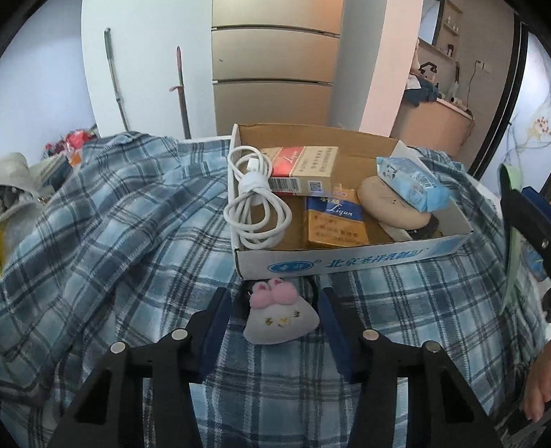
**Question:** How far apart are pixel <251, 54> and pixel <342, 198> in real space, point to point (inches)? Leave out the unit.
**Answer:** 32.5

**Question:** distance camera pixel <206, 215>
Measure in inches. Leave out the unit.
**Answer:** 7.9

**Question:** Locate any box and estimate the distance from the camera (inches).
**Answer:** <346, 261>, 6.0 inches

